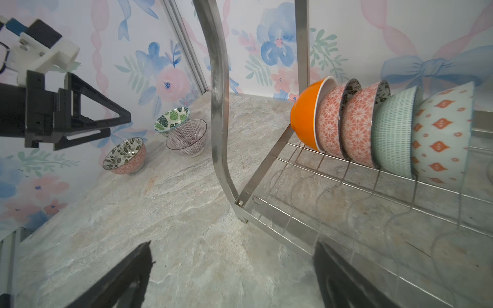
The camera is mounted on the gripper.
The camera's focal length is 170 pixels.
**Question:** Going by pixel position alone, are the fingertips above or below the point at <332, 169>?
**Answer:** below

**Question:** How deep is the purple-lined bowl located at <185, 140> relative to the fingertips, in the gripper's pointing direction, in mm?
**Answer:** 397

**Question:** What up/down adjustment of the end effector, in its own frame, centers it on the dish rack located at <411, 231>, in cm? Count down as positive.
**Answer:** 10.0

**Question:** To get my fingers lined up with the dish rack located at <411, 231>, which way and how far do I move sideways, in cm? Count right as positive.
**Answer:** 23.7

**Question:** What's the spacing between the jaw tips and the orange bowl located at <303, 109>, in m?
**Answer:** 0.240

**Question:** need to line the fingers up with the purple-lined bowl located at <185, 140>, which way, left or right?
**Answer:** left

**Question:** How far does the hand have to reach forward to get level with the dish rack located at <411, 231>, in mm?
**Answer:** 95

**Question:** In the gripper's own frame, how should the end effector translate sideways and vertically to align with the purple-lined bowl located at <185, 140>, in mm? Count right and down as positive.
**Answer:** [-130, 104]

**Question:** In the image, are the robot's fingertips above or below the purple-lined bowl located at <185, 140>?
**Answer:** below

